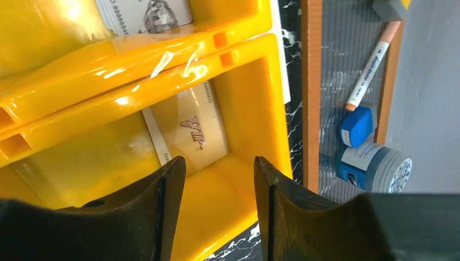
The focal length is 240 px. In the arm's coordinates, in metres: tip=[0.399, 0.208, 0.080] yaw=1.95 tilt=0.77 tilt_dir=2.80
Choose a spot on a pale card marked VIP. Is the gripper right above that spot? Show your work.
Pale card marked VIP: at (192, 127)
Going straight down, the gripper lands at: (182, 136)
Offset right in the image ≈ 0.010 m
Offset up in the image ≈ 0.006 m
Image right, in the arm's axes = (cos(yaw), sin(yaw)) = (cos(1.95), sin(1.95)) = (-0.370, 0.929)
Image up, in the arm's axes = (-sin(yaw), cos(yaw)) = (-0.929, -0.370)
Move = offset right × image right + offset up × image up = 0.010 × (-0.370, 0.929) + 0.006 × (-0.929, -0.370) = (-0.009, 0.007) m
Goal = tip + move = (0.399, 0.208) + (-0.009, 0.007) = (0.390, 0.215) m
Distance to move = √((-0.009)² + 0.007²) = 0.011 m
Lined up (within 0.02 m)? 0.011 < 0.02, so yes
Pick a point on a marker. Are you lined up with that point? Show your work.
Marker: at (371, 68)
Going straight down, the gripper lands at: (182, 136)
Offset right in the image ≈ 0.242 m
Offset up in the image ≈ 0.049 m
Image right, in the arm's axes = (cos(yaw), sin(yaw)) = (cos(1.95), sin(1.95)) = (-0.370, 0.929)
Image up, in the arm's axes = (-sin(yaw), cos(yaw)) = (-0.929, -0.370)
Move = offset right × image right + offset up × image up = 0.242 × (-0.370, 0.929) + 0.049 × (-0.929, -0.370) = (-0.135, 0.207) m
Goal = tip + move = (0.399, 0.208) + (-0.135, 0.207) = (0.264, 0.415) m
Distance to move = √((-0.135)² + 0.207²) = 0.247 m
Lined up (within 0.02 m)? 0.247 ≥ 0.02, so no
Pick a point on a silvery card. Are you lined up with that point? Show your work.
Silvery card: at (146, 13)
Going straight down, the gripper lands at: (182, 136)
Offset right in the image ≈ -0.021 m
Offset up in the image ≈ 0.089 m
Image right, in the arm's axes = (cos(yaw), sin(yaw)) = (cos(1.95), sin(1.95)) = (-0.370, 0.929)
Image up, in the arm's axes = (-sin(yaw), cos(yaw)) = (-0.929, -0.370)
Move = offset right × image right + offset up × image up = -0.021 × (-0.370, 0.929) + 0.089 × (-0.929, -0.370) = (-0.075, -0.052) m
Goal = tip + move = (0.399, 0.208) + (-0.075, -0.052) = (0.324, 0.156) m
Distance to move = √((-0.075)² + (-0.052)²) = 0.091 m
Lined up (within 0.02 m)? 0.091 ≥ 0.02, so no
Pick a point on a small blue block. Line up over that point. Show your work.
Small blue block: at (357, 125)
Going straight down, the gripper lands at: (182, 136)
Offset right in the image ≈ 0.218 m
Offset up in the image ≈ -0.019 m (measured in the arm's xy plane; from this camera angle, the point appears above the landing spot)
Image right, in the arm's axes = (cos(yaw), sin(yaw)) = (cos(1.95), sin(1.95)) = (-0.370, 0.929)
Image up, in the arm's axes = (-sin(yaw), cos(yaw)) = (-0.929, -0.370)
Move = offset right × image right + offset up × image up = 0.218 × (-0.370, 0.929) + (-0.019) × (-0.929, -0.370) = (-0.063, 0.210) m
Goal = tip + move = (0.399, 0.208) + (-0.063, 0.210) = (0.336, 0.418) m
Distance to move = √((-0.063)² + 0.210²) = 0.219 m
Lined up before the move (within 0.02 m)? 0.219 ≥ 0.02, so no
